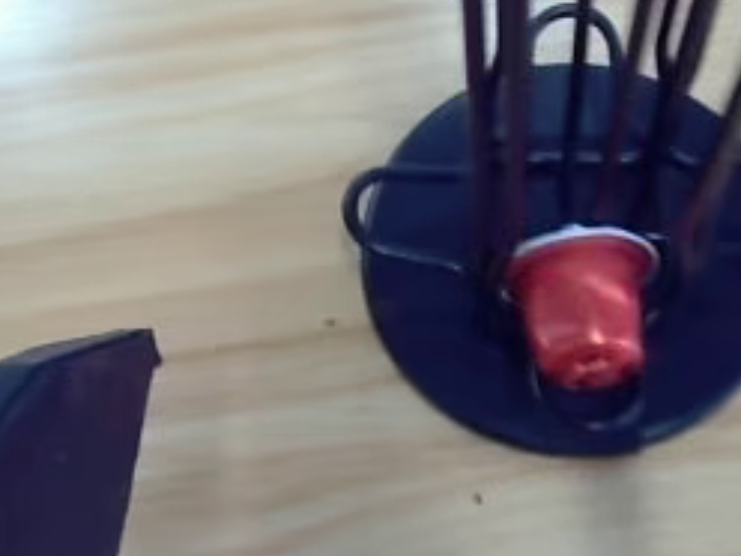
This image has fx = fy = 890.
**Question:** How wide does the red capsule located at (575,303) measure?
A. 15 mm B. 28 mm
**Answer:** B

**Question:** what depth is the red capsule located at (575,303) at
A. 186 mm B. 87 mm
**Answer:** A

